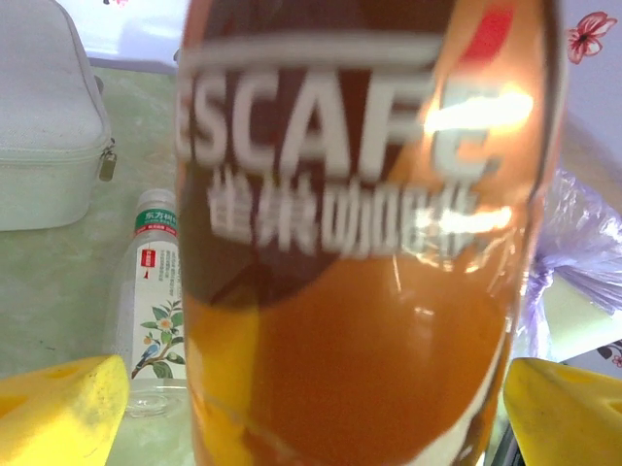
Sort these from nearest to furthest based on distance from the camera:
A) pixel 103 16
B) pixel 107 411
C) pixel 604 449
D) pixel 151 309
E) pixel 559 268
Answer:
pixel 604 449
pixel 107 411
pixel 559 268
pixel 151 309
pixel 103 16

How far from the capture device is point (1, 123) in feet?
0.91

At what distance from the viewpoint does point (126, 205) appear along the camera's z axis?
0.40 m

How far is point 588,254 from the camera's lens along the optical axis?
5.80 inches

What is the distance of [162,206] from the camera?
1.189ft

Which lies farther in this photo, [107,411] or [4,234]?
[4,234]

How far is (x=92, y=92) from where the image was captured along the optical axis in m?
0.35

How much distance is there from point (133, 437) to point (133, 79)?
1.588 ft

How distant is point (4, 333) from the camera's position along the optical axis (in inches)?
10.81

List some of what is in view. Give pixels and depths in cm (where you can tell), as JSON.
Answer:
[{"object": "brown-orange coffee bottle", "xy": [360, 291]}, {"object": "white-labelled bottle", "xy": [155, 291], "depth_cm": 29.2}, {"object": "white box", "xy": [50, 116], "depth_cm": 30.7}]

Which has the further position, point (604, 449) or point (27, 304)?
point (27, 304)

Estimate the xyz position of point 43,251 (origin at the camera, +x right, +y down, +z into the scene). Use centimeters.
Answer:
(-23.1, 1.7, 32.6)

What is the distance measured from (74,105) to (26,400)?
33.4 centimetres

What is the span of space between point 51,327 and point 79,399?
0.27 m

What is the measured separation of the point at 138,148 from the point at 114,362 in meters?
0.44

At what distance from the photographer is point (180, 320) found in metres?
0.29

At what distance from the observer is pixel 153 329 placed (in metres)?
0.27

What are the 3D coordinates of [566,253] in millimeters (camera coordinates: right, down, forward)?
(100, 8, 149)
